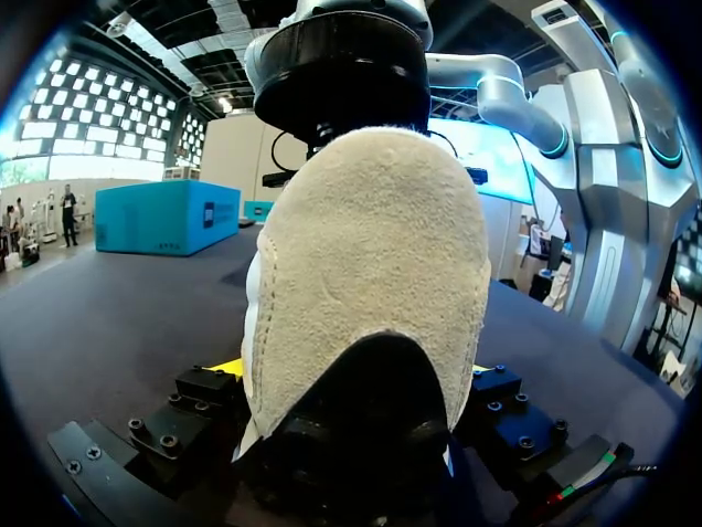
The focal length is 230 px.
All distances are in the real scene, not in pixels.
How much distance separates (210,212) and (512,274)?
3054mm

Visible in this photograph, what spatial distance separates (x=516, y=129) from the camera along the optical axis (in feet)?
1.253

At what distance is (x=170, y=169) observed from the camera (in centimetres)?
297.5

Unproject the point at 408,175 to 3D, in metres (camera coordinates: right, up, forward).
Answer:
(0.014, 0.021, 0.051)

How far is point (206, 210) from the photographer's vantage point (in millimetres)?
419

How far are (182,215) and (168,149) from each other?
5.716 metres

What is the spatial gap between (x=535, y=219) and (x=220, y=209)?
3.228m

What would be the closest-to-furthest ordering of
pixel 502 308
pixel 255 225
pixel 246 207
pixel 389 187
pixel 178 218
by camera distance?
pixel 389 187
pixel 502 308
pixel 178 218
pixel 255 225
pixel 246 207

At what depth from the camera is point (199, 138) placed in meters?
4.262

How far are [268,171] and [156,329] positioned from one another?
238.6 cm

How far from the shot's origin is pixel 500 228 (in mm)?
2250

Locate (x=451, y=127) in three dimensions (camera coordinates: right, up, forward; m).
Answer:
(0.884, 1.195, 1.661)

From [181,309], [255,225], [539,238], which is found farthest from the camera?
[539,238]

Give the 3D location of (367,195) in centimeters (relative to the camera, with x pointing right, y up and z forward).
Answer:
(0.4, 1.6, 5.2)

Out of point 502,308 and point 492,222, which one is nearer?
point 502,308

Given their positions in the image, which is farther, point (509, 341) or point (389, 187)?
point (509, 341)

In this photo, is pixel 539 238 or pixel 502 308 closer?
pixel 502 308

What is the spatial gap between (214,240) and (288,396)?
1.765 feet

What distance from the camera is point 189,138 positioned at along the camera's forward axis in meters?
4.110

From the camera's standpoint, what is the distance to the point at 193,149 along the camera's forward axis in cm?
426.2

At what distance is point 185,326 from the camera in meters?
0.157

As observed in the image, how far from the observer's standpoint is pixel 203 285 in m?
0.247

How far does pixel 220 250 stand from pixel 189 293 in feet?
0.793
